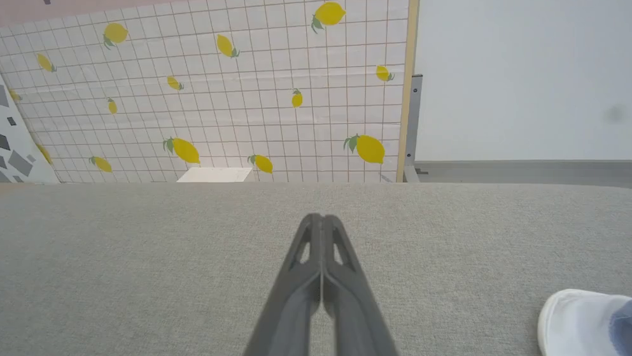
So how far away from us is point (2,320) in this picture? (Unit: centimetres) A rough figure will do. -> about 25cm
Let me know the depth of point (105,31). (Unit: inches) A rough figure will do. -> about 32in
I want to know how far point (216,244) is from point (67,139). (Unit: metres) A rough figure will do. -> about 1.01m
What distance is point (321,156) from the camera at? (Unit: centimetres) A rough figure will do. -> about 90cm
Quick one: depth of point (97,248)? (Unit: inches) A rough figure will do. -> about 13in
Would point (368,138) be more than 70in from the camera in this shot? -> no
